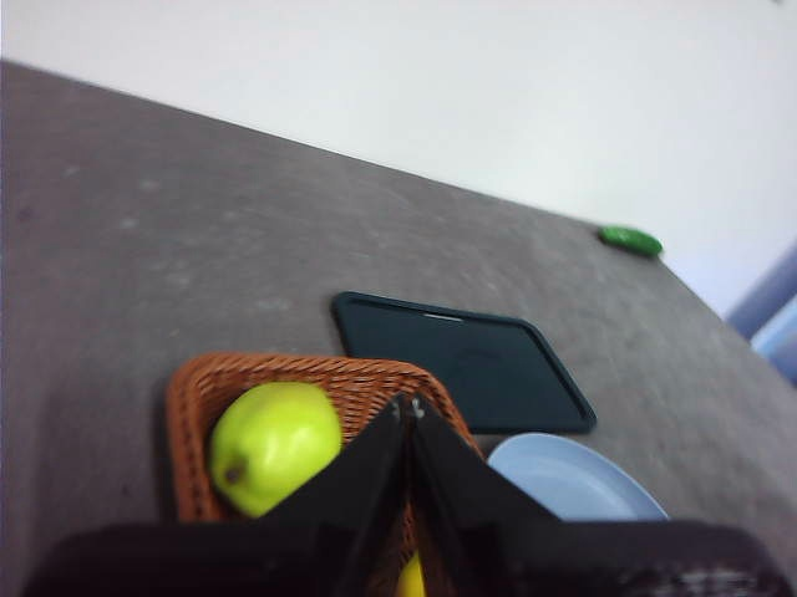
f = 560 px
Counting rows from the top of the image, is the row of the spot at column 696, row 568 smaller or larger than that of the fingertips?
Larger.
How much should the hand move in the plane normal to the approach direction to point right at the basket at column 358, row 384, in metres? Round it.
Left by 0.04 m, then down by 0.13 m.
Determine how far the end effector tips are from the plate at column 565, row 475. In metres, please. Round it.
0.42 m.
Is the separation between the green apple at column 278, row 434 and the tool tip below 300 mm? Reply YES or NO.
YES.
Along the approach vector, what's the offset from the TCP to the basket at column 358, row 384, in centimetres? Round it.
24 cm.
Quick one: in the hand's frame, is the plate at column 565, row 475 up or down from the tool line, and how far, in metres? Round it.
Down by 0.25 m.
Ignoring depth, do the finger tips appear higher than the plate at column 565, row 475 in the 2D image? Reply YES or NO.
YES.
